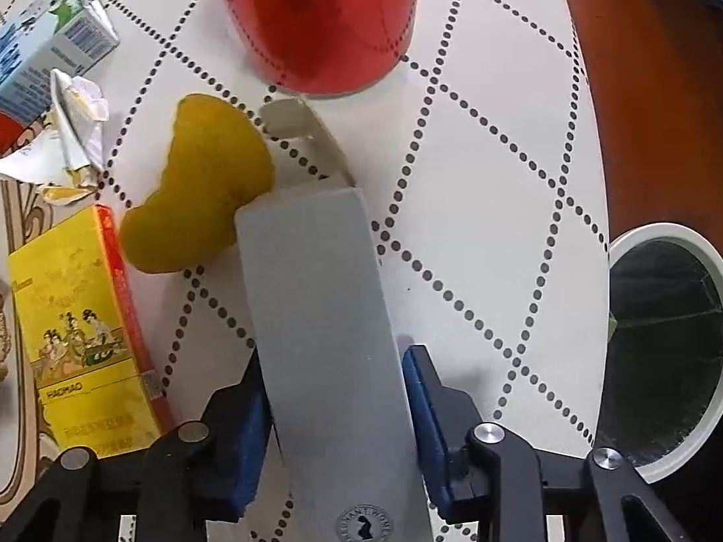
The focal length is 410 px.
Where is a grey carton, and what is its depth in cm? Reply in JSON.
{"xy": [337, 357], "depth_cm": 9.2}
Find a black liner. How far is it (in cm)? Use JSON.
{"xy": [665, 351], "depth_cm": 36.6}
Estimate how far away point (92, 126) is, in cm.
12.0
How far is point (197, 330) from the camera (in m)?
0.127
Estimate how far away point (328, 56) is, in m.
0.113
